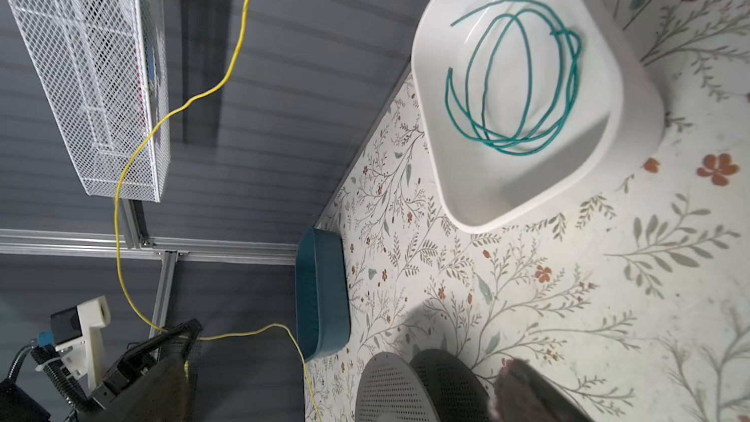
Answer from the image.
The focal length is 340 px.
The gripper's vertical error to the grey spool at <422, 403>, expressed in its own frame, is 0.21 meters down.
The side of the gripper that the white tray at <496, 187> is on is the right.
I need to move sideways to line up with the grey spool at <422, 403>, and the move is 0.07 meters to the right.
Along where the gripper points, the separation between its tips and the white tray is 0.23 meters.
